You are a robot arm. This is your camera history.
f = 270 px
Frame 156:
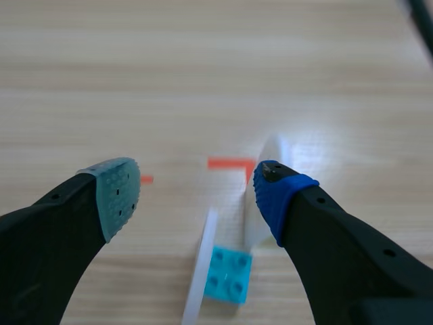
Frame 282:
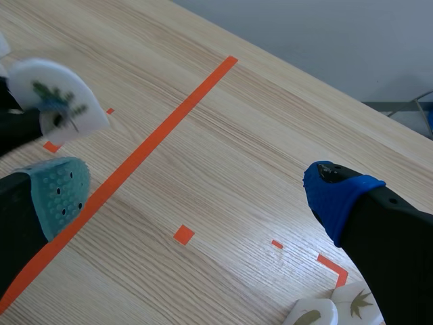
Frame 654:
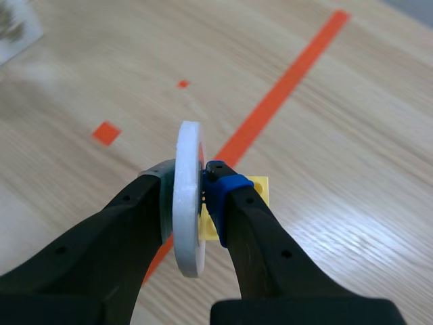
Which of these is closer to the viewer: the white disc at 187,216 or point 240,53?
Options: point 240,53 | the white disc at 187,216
the white disc at 187,216
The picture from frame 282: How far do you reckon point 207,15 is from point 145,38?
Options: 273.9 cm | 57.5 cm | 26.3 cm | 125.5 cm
57.5 cm
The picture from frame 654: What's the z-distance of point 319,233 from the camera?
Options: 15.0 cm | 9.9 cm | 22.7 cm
22.7 cm
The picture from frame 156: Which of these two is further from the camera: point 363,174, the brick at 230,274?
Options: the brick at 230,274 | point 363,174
point 363,174
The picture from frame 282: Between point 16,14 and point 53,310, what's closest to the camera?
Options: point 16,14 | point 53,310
point 53,310
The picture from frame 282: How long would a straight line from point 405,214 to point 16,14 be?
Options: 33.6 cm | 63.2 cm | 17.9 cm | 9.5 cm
63.2 cm
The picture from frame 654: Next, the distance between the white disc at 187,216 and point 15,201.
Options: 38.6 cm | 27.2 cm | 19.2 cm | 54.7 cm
19.2 cm
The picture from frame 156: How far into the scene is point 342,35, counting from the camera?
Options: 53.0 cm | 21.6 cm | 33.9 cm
33.9 cm
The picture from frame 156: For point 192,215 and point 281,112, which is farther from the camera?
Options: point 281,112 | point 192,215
point 281,112
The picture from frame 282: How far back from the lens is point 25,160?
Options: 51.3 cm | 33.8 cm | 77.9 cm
33.8 cm
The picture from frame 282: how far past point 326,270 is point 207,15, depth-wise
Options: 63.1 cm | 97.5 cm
63.1 cm
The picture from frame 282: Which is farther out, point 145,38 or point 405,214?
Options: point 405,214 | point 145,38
point 145,38
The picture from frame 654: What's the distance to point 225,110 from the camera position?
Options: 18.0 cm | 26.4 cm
26.4 cm
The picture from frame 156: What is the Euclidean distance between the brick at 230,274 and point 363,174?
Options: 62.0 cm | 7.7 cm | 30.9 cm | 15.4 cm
15.4 cm
